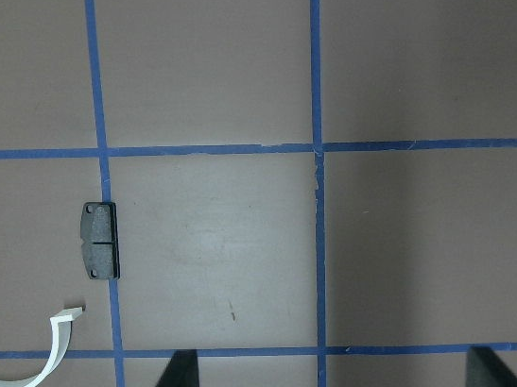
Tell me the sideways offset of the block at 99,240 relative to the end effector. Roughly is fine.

Left: 24 cm

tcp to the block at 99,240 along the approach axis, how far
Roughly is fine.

Roughly 33 cm

